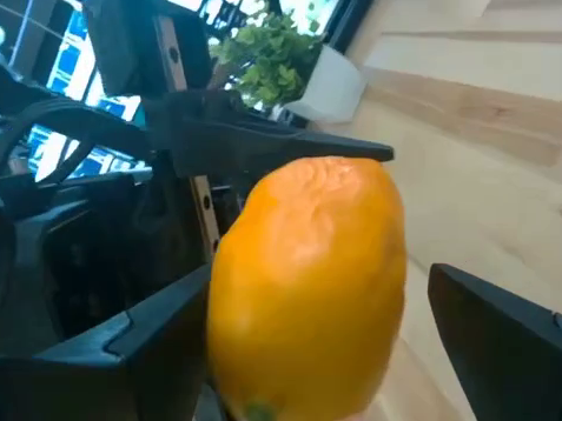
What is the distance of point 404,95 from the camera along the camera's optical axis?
0.357m

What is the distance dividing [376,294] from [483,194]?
201 millimetres

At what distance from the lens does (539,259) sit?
194 millimetres

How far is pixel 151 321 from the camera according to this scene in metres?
0.070

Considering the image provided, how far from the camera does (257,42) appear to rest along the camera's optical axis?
1.203ft

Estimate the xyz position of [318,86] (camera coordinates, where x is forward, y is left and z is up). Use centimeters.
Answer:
(39.6, -3.9, 12.9)

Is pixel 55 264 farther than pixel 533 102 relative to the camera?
No

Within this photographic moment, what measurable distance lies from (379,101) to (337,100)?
46mm

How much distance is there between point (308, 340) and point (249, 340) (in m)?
0.011

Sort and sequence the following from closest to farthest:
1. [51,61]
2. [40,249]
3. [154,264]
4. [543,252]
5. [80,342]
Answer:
[80,342] → [40,249] → [154,264] → [543,252] → [51,61]

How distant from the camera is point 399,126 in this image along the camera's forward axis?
34.6 centimetres

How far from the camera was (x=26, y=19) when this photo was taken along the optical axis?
139.51 inches

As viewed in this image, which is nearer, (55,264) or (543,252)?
(55,264)

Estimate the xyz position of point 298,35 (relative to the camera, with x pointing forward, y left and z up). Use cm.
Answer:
(37.5, -1.8, 17.2)

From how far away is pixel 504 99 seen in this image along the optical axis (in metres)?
0.251

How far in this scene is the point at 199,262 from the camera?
0.520 feet

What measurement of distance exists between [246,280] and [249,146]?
0.071 metres

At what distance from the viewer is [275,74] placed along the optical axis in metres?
0.375

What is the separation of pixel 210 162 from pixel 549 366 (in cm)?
11.3

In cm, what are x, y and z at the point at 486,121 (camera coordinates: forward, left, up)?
(25.9, -14.3, 6.2)

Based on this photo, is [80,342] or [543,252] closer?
[80,342]

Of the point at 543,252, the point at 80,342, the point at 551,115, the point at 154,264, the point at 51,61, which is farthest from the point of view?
the point at 51,61

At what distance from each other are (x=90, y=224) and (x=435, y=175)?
0.236 metres
